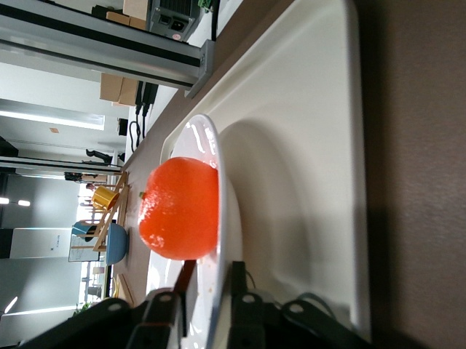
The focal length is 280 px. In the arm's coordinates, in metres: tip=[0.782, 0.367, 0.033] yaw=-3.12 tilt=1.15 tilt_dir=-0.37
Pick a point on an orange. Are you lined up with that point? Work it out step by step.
Orange: at (178, 211)
Where the gripper would land if lowered straight down: (260, 275)
Gap right in the picture ≈ 0.006 m (as if seen from straight overhead; perspective puts the point's pixel left of the landing spot)
Gap up in the picture ≈ 0.038 m
Picture right, in the arm's axes = (cos(yaw), sin(yaw)) = (cos(-3.12), sin(-3.12)) = (-1.000, -0.022)
Picture up, in the arm's axes = (-sin(yaw), cos(yaw)) = (0.022, -1.000)
Move = gap right * picture right + gap up * picture up = 0.006 * (-1.000, -0.022) + 0.038 * (0.022, -1.000) = (-0.005, -0.038) m
New position = tip + move = (0.782, 0.367) + (-0.005, -0.038) = (0.777, 0.329) m
Length of the move = sqrt((-0.005)^2 + (-0.038)^2) = 0.038 m
Lined up (within 0.02 m)? 0.038 >= 0.02, so no
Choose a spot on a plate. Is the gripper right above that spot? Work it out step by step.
Plate: at (196, 142)
Where the gripper would land if lowered straight down: (260, 275)
Gap right in the picture ≈ -0.038 m
Gap up in the picture ≈ 0.098 m
Picture right, in the arm's axes = (cos(yaw), sin(yaw)) = (cos(-3.12), sin(-3.12)) = (-1.000, -0.022)
Picture up, in the arm's axes = (-sin(yaw), cos(yaw)) = (0.022, -1.000)
Move = gap right * picture right + gap up * picture up = -0.038 * (-1.000, -0.022) + 0.098 * (0.022, -1.000) = (0.040, -0.097) m
New position = tip + move = (0.782, 0.367) + (0.040, -0.097) = (0.822, 0.270) m
Length of the move = sqrt(0.040^2 + (-0.097)^2) = 0.105 m
Lined up (within 0.02 m)? 0.105 >= 0.02, so no
